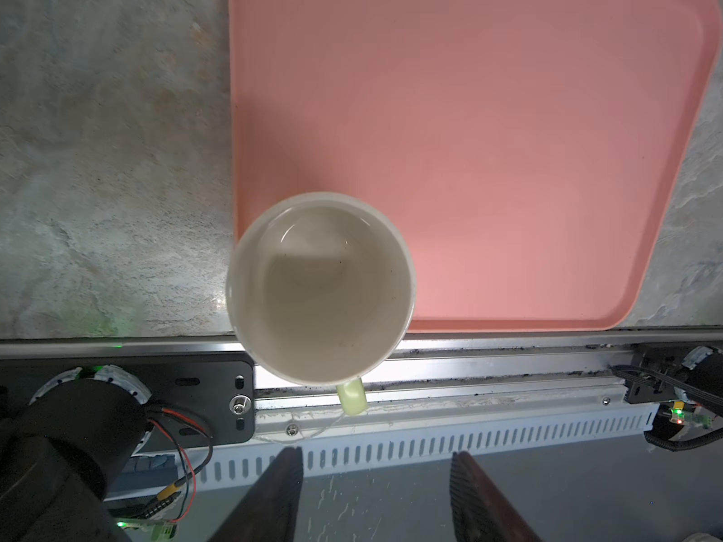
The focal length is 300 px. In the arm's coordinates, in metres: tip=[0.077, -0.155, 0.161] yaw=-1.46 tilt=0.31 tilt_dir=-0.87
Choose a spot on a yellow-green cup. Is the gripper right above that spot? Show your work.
Yellow-green cup: pixel (320, 283)
Going straight down, the gripper lands at: (320, 296)
Offset right in the image: about -0.001 m
Offset up in the image: about 0.014 m
Image right, in the arm's axes = (cos(yaw), sin(yaw)) = (cos(-1.46), sin(-1.46)) = (0.111, -0.994)
Image up, in the arm's axes = (-sin(yaw), cos(yaw)) = (0.994, 0.111)
Move = offset right * image right + offset up * image up = -0.001 * (0.111, -0.994) + 0.014 * (0.994, 0.111) = (0.014, 0.003) m
Goal = tip + move = (0.077, -0.155) + (0.014, 0.003) = (0.091, -0.152) m
Length of the move = sqrt(0.014^2 + 0.003^2) = 0.014 m
Lined up (within 0.02 m)? 0.014 < 0.02, so yes
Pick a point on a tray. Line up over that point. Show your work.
Tray: pixel (504, 119)
Going straight down, the gripper lands at: (320, 296)
Offset right in the image: about 0.149 m
Offset up in the image: about 0.126 m
Image right, in the arm's axes = (cos(yaw), sin(yaw)) = (cos(-1.46), sin(-1.46)) = (0.111, -0.994)
Image up, in the arm's axes = (-sin(yaw), cos(yaw)) = (0.994, 0.111)
Move = offset right * image right + offset up * image up = 0.149 * (0.111, -0.994) + 0.126 * (0.994, 0.111) = (0.142, -0.134) m
Goal = tip + move = (0.077, -0.155) + (0.142, -0.134) = (0.219, -0.289) m
Length of the move = sqrt(0.142^2 + (-0.134)^2) = 0.195 m
Lined up before moving (within 0.02 m)? 0.195 >= 0.02, so no
